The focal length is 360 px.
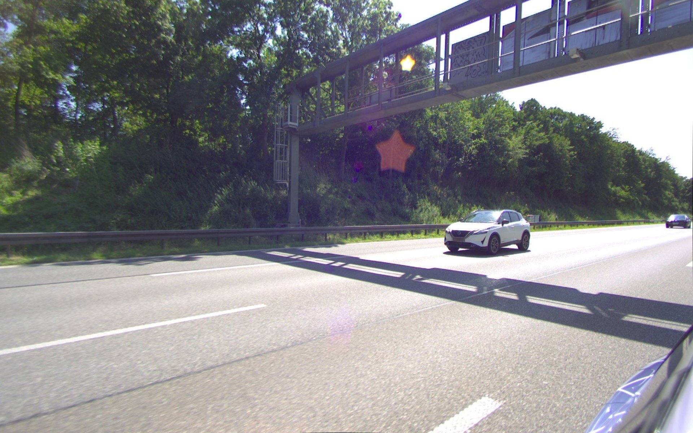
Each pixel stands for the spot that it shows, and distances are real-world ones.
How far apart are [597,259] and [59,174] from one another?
69.9 ft

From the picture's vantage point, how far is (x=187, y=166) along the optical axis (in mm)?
19398

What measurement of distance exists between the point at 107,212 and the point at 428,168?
1288 inches

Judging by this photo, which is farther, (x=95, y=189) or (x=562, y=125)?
(x=562, y=125)

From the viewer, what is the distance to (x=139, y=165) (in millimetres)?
18056

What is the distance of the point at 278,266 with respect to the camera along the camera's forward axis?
9523 mm

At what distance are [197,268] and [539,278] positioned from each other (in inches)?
325

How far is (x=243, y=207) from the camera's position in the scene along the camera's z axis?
753 inches

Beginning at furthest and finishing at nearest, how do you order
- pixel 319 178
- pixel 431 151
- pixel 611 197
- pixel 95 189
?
1. pixel 611 197
2. pixel 431 151
3. pixel 319 178
4. pixel 95 189

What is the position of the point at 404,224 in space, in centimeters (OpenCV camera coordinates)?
(442, 82, 2514)

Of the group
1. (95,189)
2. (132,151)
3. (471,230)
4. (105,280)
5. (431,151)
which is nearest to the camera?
(105,280)

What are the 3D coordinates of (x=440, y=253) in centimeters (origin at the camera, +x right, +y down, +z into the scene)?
(360, 143, 1309)

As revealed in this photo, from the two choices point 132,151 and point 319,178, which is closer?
point 132,151

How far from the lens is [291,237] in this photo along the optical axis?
658 inches

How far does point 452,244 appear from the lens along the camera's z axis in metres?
13.7

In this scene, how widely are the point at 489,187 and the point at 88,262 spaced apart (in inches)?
1664

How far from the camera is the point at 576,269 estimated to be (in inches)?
373

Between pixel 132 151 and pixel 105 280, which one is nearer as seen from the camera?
pixel 105 280

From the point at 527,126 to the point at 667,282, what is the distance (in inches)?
1872

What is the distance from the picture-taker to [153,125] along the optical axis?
71.4ft

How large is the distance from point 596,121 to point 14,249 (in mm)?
77351

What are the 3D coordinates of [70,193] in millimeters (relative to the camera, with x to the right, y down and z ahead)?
(-11710, -802, 15483)

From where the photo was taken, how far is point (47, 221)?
1363cm
